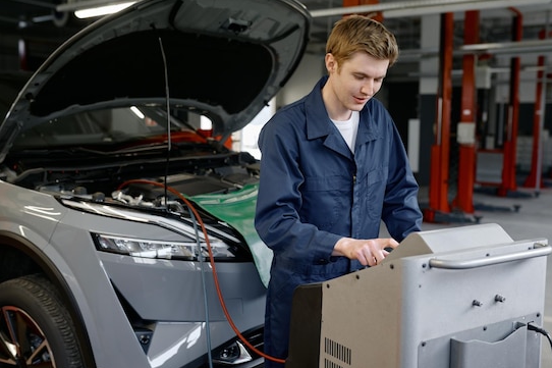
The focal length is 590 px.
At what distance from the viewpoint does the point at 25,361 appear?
2.41 metres

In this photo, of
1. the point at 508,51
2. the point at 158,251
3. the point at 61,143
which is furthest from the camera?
the point at 508,51

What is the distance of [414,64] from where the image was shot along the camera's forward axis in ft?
59.8

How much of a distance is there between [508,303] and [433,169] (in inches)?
270

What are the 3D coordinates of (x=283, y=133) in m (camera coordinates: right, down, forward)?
(0.02, -0.15, 1.80)

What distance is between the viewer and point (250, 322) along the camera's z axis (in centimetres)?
231

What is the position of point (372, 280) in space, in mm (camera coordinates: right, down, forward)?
(224, 225, 1372)

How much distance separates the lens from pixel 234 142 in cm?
754

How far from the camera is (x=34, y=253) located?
2291mm

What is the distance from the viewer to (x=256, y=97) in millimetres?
3655

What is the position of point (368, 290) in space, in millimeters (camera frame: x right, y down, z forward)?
(217, 249, 1385)

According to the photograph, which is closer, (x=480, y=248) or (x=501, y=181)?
(x=480, y=248)

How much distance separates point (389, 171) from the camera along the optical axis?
205cm

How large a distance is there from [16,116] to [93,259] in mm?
885

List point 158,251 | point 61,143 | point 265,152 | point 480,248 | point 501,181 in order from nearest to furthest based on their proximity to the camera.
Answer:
point 480,248, point 265,152, point 158,251, point 61,143, point 501,181

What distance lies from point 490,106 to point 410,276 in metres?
15.0

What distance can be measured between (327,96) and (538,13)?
1303cm

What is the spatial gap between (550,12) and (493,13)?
130 centimetres

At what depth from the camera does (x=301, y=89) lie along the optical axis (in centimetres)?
1640

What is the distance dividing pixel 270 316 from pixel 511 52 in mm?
8571

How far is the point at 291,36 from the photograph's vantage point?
127 inches

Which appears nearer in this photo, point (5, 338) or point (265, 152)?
point (265, 152)
